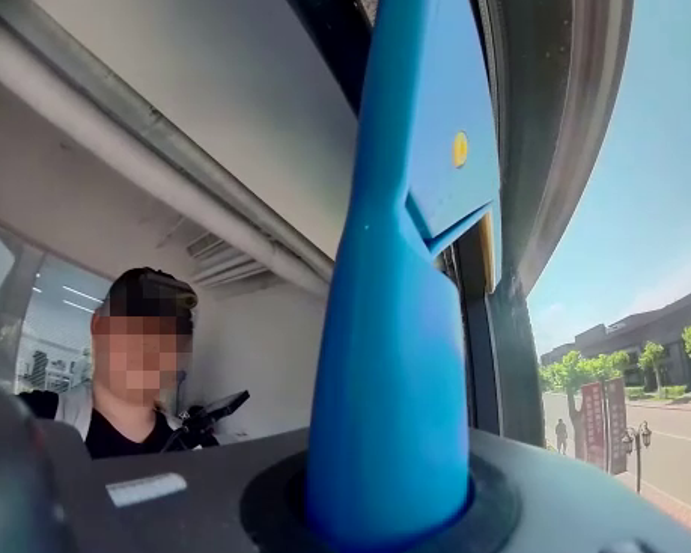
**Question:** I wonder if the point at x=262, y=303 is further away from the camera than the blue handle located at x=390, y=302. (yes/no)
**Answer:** yes

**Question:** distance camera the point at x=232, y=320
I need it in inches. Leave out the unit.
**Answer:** 118.6

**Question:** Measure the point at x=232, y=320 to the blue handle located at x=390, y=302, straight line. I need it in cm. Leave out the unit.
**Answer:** 339.1

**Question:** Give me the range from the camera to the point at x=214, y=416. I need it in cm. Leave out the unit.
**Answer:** 34.1

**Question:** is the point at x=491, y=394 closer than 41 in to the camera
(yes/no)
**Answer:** yes

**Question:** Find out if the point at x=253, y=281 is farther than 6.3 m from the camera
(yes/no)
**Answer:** no

